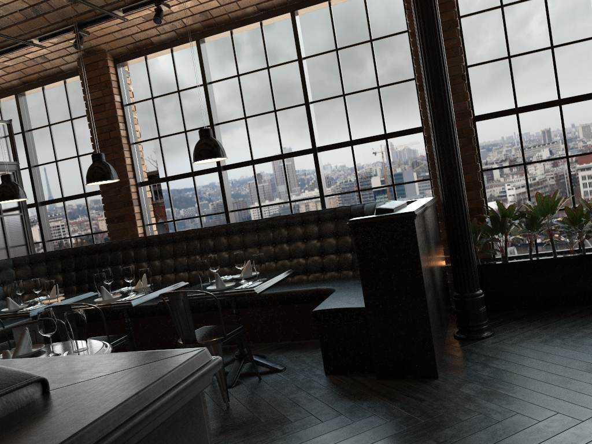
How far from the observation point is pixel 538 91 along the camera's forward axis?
199 inches

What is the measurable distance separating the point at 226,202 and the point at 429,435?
4.07m

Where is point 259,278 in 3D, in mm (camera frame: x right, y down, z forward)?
(-296, 459, 4128)

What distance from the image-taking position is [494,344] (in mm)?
3957

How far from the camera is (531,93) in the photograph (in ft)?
16.7

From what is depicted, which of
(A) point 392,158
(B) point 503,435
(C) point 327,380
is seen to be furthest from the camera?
(A) point 392,158

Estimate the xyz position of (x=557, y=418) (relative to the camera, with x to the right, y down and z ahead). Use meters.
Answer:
(1.37, 1.03, 2.70)

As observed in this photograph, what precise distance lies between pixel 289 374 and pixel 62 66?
519 centimetres

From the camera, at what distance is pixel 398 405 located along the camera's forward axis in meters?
3.16

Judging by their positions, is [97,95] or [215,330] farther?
[97,95]

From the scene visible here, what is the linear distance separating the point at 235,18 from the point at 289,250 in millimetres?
2786

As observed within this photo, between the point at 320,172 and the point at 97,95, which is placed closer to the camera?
the point at 320,172

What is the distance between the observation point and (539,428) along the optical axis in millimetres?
2628

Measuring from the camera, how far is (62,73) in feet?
22.5

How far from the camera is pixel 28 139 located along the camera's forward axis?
722cm

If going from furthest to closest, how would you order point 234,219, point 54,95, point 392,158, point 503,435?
point 54,95, point 234,219, point 392,158, point 503,435

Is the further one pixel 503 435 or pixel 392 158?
pixel 392 158

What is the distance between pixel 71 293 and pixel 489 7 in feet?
18.9

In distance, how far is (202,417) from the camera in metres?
0.78

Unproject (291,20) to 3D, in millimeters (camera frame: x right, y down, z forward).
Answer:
(-49, -2254, 5737)

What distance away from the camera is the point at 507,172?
5.22 m

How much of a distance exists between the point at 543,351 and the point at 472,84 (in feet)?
9.27

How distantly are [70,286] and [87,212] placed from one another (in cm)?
114
